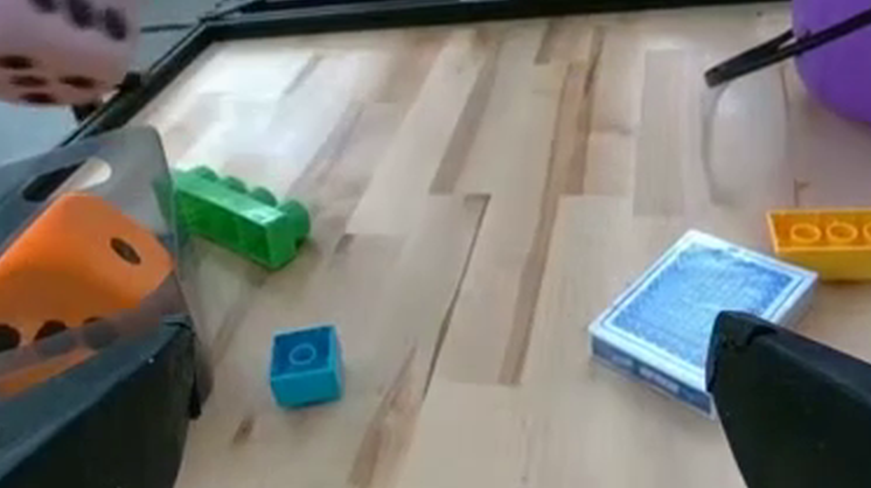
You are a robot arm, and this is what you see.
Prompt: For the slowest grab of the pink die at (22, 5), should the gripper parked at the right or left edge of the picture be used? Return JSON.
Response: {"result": "right"}

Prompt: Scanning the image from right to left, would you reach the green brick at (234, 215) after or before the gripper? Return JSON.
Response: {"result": "after"}

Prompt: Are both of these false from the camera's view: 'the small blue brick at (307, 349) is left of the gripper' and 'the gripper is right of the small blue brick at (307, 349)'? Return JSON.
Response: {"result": "no"}

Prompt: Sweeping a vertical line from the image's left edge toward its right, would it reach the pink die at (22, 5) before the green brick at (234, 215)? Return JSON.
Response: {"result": "yes"}

